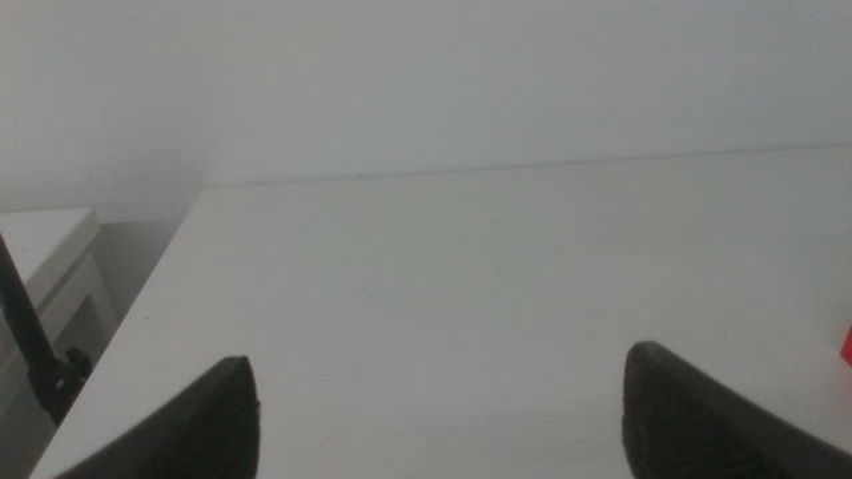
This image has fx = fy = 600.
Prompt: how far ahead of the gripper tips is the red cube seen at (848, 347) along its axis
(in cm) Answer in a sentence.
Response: Ignoring sideways offset, the red cube seen at (848, 347) is ahead of the fingertips along the tool axis by 22.0 centimeters.

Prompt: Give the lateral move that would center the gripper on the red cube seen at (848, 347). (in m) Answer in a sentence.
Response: The sideways correction needed to align the end effector with the red cube seen at (848, 347) is 0.255 meters right.

